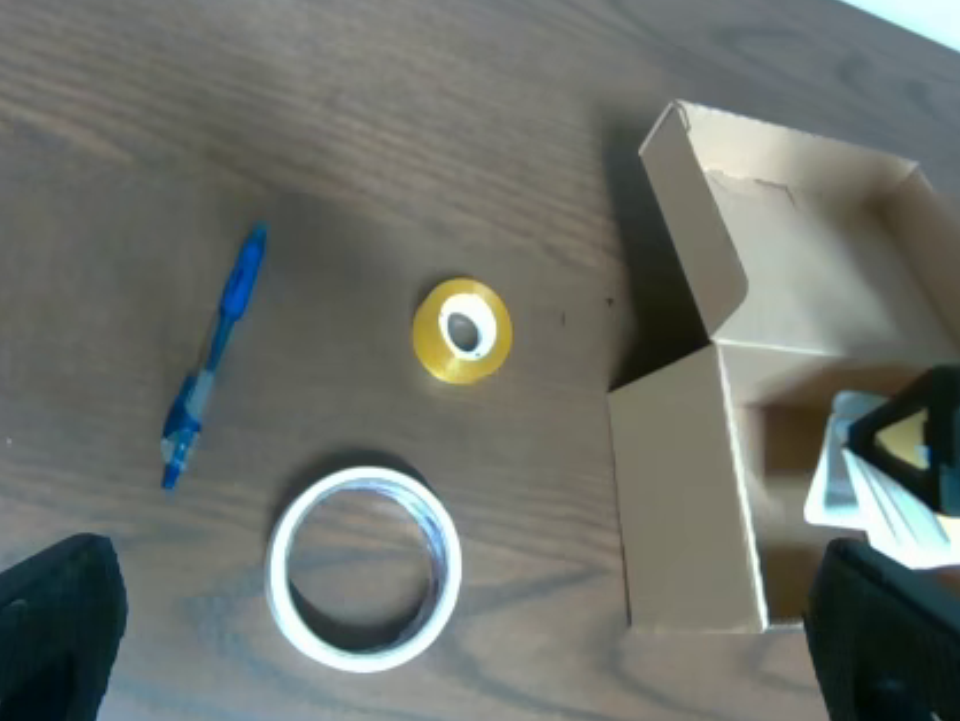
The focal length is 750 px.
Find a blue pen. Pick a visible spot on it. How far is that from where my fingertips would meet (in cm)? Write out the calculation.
Where the fingertips would meet: at (451, 577), depth: about 9.5 cm
Blue pen: at (182, 423), depth: about 35.0 cm
Forward = object depth - fingertip depth = 35.0 - 9.5 = 25.5 cm
Right of the fingertips: about -12.9 cm
Down from the fingertips: about 1.8 cm
Total distance = sqrt(forward^2 + right^2 + down^2) = sqrt(25.5^2 + (-12.9)^2 + 1.8^2) = 28.6 cm
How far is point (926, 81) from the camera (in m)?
0.71
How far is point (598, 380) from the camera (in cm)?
45.4
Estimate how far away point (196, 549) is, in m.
0.34
